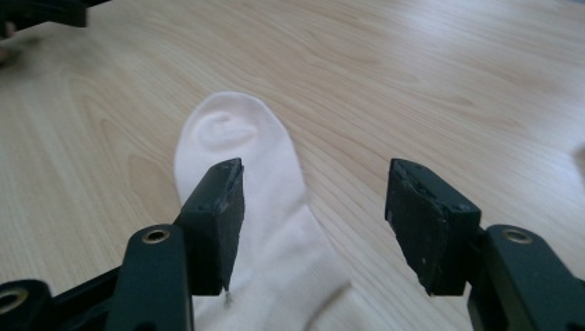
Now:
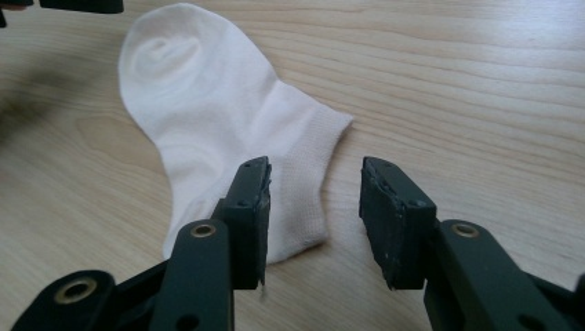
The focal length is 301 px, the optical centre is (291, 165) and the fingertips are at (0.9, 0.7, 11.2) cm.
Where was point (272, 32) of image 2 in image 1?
[319, 151]
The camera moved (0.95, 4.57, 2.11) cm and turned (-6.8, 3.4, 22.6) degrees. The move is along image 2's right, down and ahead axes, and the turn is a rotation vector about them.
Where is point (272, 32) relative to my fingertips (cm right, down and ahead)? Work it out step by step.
Same point in image 1: (319, 151)
Lens distortion: small
Without the rotation = (319, 151) rotated by (6.8, -3.4, -22.6) degrees = (287, 109)
Disparity in y = 109 − 32 = 77 px
Pixels from centre = 109 − 165 = -56 px
Depth = (focal length × move down − pixels from centre × move ahead) / disparity = (301 × 4.57 − (-56) × 2.11) / 77 = (1375.57 − (-118.16)) / 77 = 1493.73 / 77 = 19.4 cm
Right of the camera = (x − centre x) × depth / focal length = (272 − 291) × 19.4 / 301 = -1.2 cm
Down from the camera = (y − centre y) × depth / focal length = (32 − 165) × 19.4 / 301 = -8.6 cm
Offset = (right, down, depth) − fingertips = (-1.2, -8.6, 19.4) − (0.9, 0.7, 11.2) = (-2.1, -9.3, 8.2) cm
Would the fingertips close on that exact spot? no
